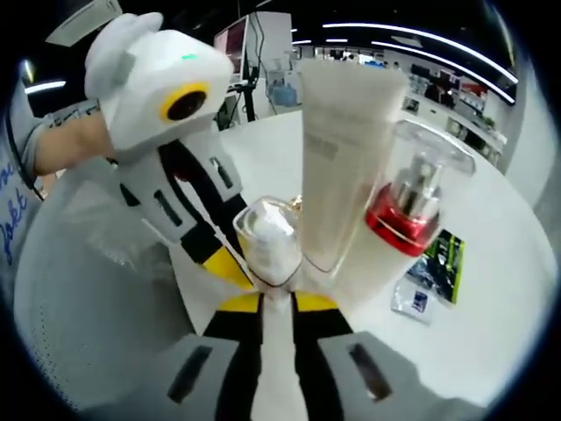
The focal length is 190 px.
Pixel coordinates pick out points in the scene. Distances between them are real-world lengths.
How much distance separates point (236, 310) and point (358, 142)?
99 mm

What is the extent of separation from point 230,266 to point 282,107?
11.643 feet

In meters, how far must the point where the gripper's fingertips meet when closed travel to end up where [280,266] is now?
0.04

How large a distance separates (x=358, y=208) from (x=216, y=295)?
164 millimetres

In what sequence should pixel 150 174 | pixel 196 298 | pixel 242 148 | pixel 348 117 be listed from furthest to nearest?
1. pixel 242 148
2. pixel 196 298
3. pixel 150 174
4. pixel 348 117

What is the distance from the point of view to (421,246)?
0.06 metres

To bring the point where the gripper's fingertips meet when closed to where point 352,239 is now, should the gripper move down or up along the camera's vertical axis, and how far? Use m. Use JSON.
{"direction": "up", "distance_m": 0.039}

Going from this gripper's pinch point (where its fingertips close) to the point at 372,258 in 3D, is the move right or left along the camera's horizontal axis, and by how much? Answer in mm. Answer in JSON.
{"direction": "right", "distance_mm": 37}

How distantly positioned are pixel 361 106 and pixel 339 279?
116 millimetres

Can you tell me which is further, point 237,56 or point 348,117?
point 237,56

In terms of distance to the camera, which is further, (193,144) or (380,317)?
(380,317)

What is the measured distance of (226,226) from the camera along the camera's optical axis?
0.14m

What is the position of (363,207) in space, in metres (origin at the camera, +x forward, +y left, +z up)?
(0.090, -0.045, 0.001)

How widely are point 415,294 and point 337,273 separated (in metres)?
0.12

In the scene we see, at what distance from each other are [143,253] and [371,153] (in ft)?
0.95

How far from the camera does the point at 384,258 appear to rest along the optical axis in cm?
7.8

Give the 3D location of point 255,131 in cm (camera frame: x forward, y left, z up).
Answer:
(47.8, 6.5, 21.9)

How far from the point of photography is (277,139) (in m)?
0.42

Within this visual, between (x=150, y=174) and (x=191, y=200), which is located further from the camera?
(x=191, y=200)

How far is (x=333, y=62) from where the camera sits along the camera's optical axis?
63mm

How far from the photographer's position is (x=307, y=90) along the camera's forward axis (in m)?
0.08

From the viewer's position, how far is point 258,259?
93 mm

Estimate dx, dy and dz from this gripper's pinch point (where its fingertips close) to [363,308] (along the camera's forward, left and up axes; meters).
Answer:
(0.025, -0.074, -0.044)

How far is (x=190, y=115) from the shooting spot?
0.274ft

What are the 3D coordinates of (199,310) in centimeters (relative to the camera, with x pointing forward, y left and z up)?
(16.0, 8.3, -10.6)

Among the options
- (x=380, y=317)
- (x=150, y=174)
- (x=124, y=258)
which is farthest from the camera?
(x=124, y=258)

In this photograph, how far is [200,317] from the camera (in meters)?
0.15
